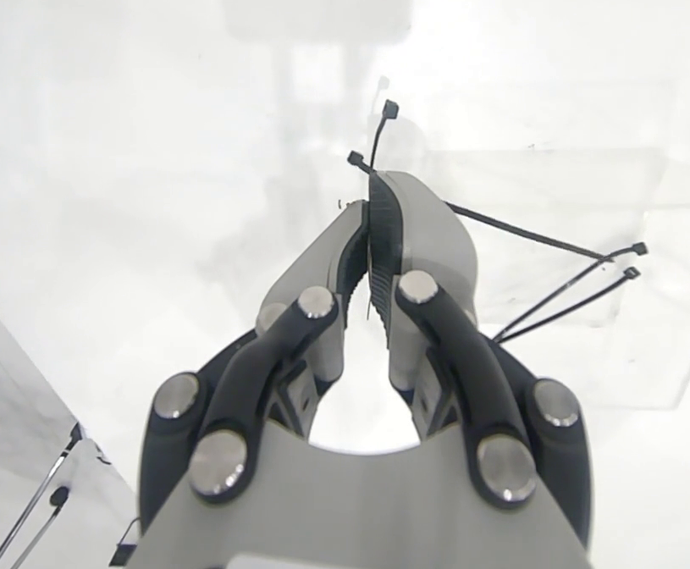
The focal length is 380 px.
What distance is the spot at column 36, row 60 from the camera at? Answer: 138 mm
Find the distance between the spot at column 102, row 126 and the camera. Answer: 153 mm
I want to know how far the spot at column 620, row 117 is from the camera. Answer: 128 mm
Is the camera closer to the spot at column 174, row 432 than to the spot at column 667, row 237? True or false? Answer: true
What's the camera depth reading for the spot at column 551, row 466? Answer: 67 mm
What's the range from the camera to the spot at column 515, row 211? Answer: 159 mm
